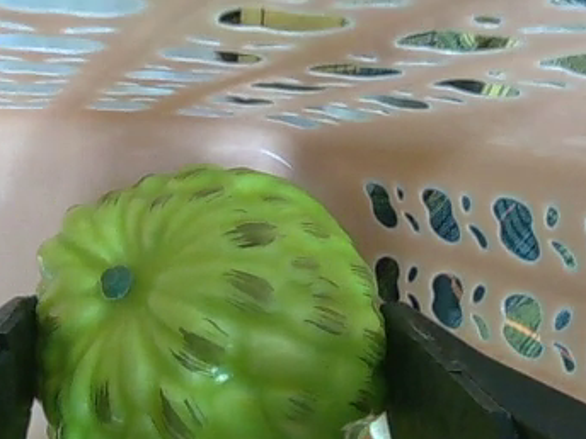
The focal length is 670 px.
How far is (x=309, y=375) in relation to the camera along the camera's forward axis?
116 mm

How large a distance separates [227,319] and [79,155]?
78mm

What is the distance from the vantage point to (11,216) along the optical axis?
0.16 m

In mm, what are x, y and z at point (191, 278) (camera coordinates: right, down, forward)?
(-18, 11, 120)

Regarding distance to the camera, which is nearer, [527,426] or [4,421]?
[527,426]

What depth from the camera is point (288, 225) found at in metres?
0.13

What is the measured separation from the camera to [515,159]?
0.14 m

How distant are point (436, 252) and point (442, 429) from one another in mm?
70

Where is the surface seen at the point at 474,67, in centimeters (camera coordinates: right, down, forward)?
(2.6, -2.2, 10.0)

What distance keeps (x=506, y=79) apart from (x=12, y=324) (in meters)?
0.10

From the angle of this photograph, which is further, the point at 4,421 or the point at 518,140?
the point at 518,140

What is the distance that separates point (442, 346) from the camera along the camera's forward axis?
0.12 m

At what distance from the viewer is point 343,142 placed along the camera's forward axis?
0.18 m

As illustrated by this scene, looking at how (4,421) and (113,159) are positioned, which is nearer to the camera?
(4,421)

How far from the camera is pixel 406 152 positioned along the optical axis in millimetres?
169

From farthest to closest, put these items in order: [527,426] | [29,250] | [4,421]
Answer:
1. [29,250]
2. [4,421]
3. [527,426]

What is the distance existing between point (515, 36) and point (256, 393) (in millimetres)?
68

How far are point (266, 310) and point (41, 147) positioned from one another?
0.275ft

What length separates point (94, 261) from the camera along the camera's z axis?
13.0 cm

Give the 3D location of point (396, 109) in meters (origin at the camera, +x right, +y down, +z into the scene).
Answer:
(0.021, -0.023, 0.143)

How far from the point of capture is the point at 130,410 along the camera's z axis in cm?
11.3

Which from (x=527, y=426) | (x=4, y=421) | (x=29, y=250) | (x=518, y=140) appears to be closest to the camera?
(x=527, y=426)

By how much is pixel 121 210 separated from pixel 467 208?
8.0 cm
